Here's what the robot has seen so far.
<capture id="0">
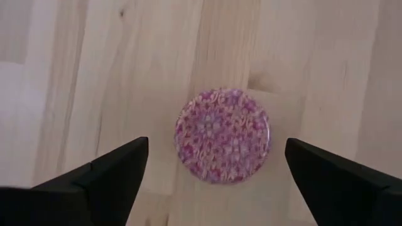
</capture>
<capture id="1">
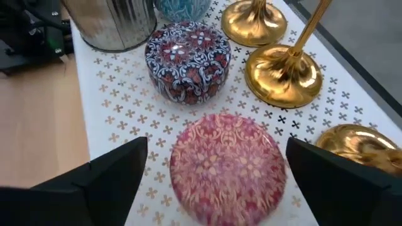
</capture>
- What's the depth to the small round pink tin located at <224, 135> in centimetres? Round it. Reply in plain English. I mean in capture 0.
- Seen from the camera, the small round pink tin located at <224, 135> lies at a depth of 12 centimetres.
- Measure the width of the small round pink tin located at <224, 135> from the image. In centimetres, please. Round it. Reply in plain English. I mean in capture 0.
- The small round pink tin located at <224, 135> has a width of 6 centimetres.
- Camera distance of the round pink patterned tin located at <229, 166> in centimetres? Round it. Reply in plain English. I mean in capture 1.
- The round pink patterned tin located at <229, 166> has a depth from the camera of 9 centimetres.
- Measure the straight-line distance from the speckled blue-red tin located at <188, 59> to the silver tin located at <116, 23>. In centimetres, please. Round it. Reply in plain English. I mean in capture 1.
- A straight line from the speckled blue-red tin located at <188, 59> to the silver tin located at <116, 23> would be 8 centimetres long.
